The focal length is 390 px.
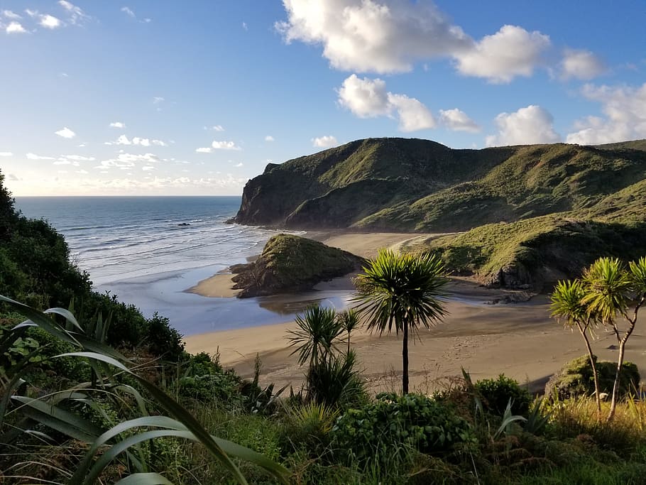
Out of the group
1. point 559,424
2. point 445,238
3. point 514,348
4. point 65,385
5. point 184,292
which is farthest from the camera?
point 445,238

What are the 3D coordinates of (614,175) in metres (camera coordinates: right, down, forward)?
(47.41, -10.86, 64.06)

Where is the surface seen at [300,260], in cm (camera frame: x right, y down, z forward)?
(-167, 138, 2941)

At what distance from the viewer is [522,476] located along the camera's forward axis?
10.8 ft

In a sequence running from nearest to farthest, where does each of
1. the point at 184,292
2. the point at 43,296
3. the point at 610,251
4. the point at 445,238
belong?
1. the point at 43,296
2. the point at 184,292
3. the point at 610,251
4. the point at 445,238

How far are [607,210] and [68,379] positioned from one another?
174ft

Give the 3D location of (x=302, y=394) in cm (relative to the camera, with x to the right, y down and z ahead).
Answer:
(-49, 371, 962)

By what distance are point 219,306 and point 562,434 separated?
66.5ft

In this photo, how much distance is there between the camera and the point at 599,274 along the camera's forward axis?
848 centimetres

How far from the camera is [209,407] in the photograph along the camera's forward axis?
4.52 meters

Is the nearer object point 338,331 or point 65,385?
point 65,385

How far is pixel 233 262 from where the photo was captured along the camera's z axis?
1500 inches

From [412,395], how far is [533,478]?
1.48 meters

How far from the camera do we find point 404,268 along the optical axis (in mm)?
8625

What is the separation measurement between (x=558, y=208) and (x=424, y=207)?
21111 mm

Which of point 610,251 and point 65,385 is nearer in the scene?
point 65,385

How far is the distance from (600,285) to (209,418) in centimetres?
828

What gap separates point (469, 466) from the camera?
3543 mm

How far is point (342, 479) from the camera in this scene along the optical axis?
3.09 m

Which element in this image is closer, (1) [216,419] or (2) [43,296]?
(1) [216,419]

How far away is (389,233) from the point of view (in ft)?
218

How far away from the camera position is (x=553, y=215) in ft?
140

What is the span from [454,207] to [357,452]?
2720 inches
